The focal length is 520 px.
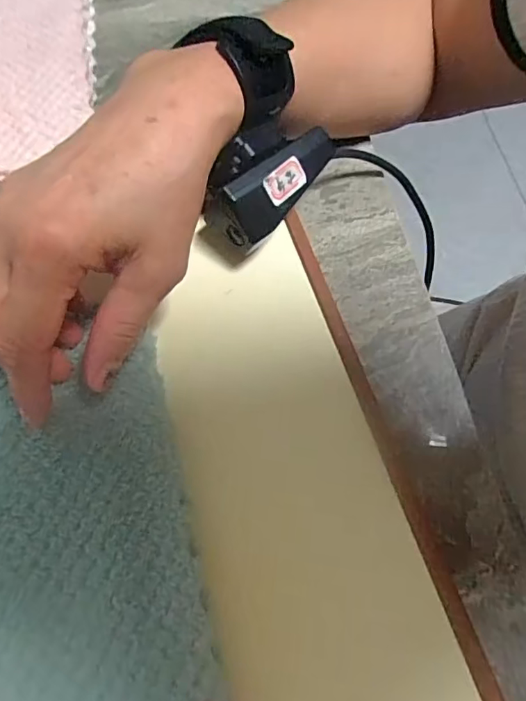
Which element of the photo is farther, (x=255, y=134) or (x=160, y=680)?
(x=255, y=134)

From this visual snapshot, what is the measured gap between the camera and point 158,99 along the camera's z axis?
0.629 ft

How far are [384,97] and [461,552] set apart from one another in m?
0.230

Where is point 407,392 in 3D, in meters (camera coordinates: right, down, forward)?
(0.069, 0.019, 0.261)

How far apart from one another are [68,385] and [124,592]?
0.086 metres

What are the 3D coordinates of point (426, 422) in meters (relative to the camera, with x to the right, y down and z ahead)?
(0.076, 0.033, 0.257)

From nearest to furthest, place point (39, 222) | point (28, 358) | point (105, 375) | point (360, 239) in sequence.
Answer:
point (39, 222)
point (28, 358)
point (105, 375)
point (360, 239)

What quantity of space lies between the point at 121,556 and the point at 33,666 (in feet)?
0.146

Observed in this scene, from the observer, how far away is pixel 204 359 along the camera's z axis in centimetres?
24.2

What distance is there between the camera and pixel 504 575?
0.237m

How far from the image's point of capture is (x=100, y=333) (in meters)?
0.207

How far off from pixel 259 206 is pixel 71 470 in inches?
5.51

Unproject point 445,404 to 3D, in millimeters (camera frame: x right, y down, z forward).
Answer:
(87, 25, 260)

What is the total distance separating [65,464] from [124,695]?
8.3 centimetres

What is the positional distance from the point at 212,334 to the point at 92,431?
0.068 m

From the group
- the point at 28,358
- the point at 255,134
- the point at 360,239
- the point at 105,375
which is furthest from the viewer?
the point at 360,239

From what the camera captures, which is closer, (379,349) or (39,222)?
(39,222)

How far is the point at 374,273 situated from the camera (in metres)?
0.283

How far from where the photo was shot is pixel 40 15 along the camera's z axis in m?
0.313

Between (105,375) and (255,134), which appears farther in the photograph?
(255,134)

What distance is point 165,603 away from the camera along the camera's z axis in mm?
202

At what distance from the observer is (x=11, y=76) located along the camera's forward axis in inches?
11.70

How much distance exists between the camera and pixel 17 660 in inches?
7.61
